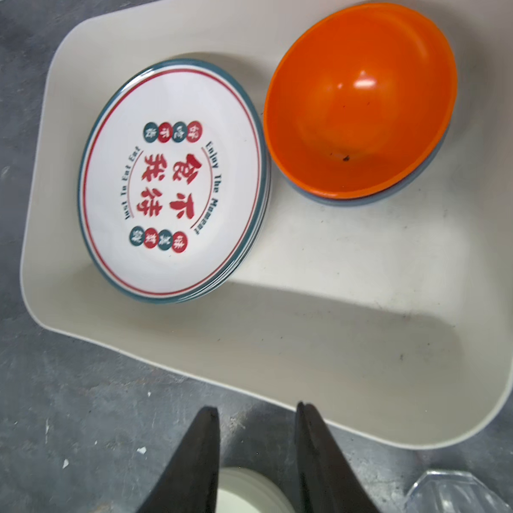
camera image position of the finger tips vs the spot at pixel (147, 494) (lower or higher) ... Higher
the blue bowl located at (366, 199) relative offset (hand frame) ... Right 0.072 meters, up 0.034 meters, forward 0.115 meters
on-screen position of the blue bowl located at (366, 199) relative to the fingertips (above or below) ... Above
